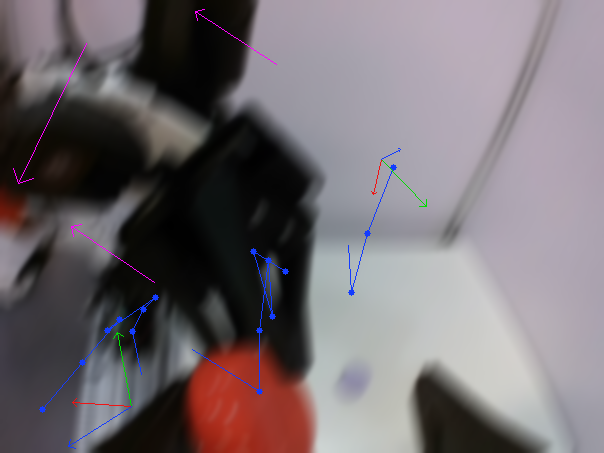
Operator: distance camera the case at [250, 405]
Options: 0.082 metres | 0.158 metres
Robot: 0.082 metres
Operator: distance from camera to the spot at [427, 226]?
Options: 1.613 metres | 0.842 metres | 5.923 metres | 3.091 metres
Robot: 0.842 metres
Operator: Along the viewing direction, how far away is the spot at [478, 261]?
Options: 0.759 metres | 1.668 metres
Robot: 0.759 metres
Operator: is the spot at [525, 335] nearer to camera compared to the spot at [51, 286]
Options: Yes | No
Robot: No
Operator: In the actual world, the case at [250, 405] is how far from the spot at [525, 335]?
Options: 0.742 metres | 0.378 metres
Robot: 0.742 metres
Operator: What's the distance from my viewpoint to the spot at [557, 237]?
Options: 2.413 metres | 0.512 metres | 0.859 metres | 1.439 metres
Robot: 0.512 metres
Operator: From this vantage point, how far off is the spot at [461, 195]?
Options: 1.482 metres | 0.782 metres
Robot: 0.782 metres
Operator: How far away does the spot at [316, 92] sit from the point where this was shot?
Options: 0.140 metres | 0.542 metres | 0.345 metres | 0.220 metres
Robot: 0.542 metres
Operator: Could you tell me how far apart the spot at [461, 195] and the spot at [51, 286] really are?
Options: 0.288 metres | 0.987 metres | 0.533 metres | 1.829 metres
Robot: 0.987 metres
